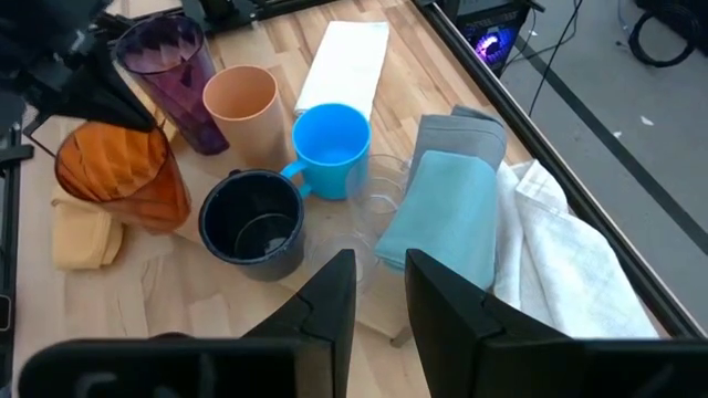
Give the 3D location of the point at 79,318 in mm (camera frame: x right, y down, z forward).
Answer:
(-335, 143, 436)

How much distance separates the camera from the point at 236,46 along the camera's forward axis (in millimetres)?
658

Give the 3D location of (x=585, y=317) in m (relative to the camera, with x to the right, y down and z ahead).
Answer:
(0.239, 0.119, 0.365)

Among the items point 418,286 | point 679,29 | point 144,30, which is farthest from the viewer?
point 679,29

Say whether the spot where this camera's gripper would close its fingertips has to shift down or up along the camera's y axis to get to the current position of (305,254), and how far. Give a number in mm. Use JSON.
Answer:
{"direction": "down", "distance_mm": 44}

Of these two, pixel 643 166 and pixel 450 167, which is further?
pixel 643 166

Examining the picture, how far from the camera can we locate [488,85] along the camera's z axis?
59.5cm

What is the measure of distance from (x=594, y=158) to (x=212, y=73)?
5.704ft

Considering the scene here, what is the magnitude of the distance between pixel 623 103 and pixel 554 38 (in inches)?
20.17

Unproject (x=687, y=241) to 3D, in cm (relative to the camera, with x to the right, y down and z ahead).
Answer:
(134.4, 15.8, 142.7)

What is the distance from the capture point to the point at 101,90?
0.29 meters

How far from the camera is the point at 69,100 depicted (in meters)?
0.28

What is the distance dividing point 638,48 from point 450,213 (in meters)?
2.26

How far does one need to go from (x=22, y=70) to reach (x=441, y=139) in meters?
0.33

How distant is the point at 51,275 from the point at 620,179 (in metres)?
1.92

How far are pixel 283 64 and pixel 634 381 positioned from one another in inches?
26.44

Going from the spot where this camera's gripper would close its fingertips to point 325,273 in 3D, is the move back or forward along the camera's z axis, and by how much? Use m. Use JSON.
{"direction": "back", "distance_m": 0.023}

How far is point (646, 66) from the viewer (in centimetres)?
185.6

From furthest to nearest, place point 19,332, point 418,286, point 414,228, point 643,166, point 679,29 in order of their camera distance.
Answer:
point 679,29
point 643,166
point 19,332
point 414,228
point 418,286

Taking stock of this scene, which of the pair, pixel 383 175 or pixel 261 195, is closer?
pixel 261 195

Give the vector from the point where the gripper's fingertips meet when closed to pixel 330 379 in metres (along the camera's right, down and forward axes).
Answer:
(-0.014, 0.010, -0.051)

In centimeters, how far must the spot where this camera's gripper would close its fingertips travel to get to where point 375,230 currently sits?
33.6

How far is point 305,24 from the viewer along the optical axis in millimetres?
687

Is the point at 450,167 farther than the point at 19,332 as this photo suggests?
No

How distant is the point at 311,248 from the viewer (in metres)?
0.43

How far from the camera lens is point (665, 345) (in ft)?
0.12

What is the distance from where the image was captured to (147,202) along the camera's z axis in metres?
0.32
